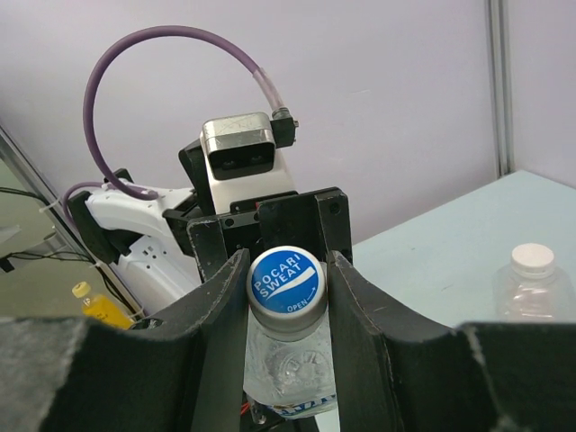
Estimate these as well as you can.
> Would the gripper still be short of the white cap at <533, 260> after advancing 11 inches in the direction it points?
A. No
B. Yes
A. No
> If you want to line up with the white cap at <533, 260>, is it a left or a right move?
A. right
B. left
A. right
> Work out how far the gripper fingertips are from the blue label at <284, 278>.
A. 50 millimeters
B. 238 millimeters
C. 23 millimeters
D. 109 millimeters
C. 23 millimeters
